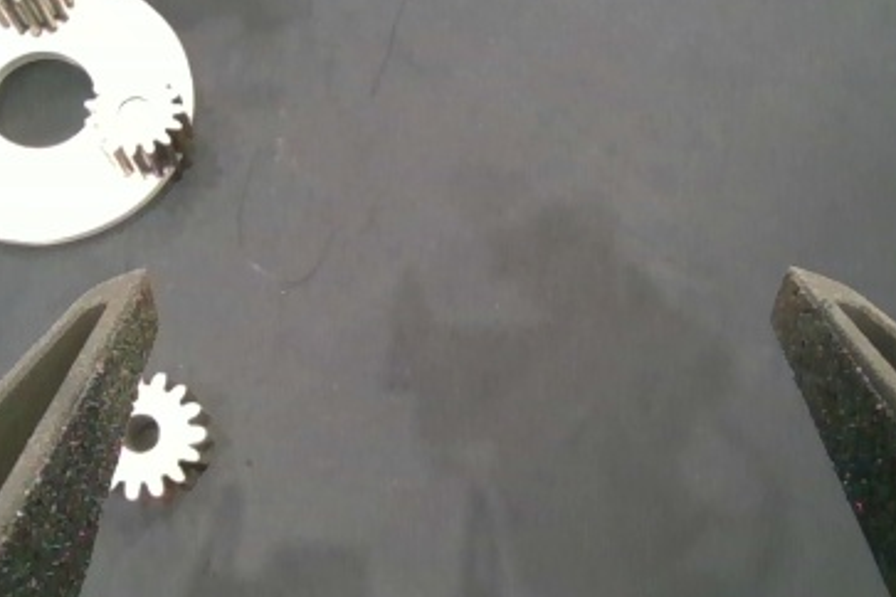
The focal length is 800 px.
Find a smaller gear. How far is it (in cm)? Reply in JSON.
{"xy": [141, 122], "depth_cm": 34.8}
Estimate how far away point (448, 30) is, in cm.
40.5
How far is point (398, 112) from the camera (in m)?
0.391
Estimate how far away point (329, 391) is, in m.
0.356
